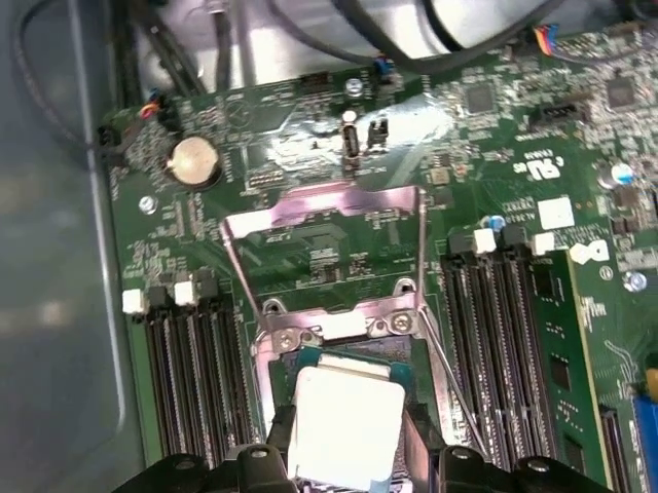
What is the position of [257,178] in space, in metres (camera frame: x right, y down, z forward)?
(-0.029, -0.031, 0.173)

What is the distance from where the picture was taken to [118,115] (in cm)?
17.7

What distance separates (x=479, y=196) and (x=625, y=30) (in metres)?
0.094

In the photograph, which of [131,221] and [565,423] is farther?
[131,221]

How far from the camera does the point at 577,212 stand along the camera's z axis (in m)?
0.168

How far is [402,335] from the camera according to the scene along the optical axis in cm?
16.2

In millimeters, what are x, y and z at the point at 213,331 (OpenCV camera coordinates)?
(-47, 33, 169)

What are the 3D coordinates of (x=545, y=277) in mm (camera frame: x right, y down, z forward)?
(81, 10, 150)

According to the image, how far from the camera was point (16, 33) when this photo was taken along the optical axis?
13.7 cm

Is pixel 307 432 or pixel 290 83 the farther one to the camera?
pixel 290 83

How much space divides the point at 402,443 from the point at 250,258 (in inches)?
3.74

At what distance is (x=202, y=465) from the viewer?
0.099m

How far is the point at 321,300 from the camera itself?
0.169 m

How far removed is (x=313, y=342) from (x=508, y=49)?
0.148 m

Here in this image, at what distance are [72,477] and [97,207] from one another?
99 millimetres

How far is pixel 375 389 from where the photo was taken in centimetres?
15.3

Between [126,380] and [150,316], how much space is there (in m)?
0.029

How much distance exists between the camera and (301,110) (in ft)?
0.571

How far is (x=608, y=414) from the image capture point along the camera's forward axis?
15.4cm

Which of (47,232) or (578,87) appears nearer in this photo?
(47,232)

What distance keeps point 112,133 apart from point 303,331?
11.4 centimetres
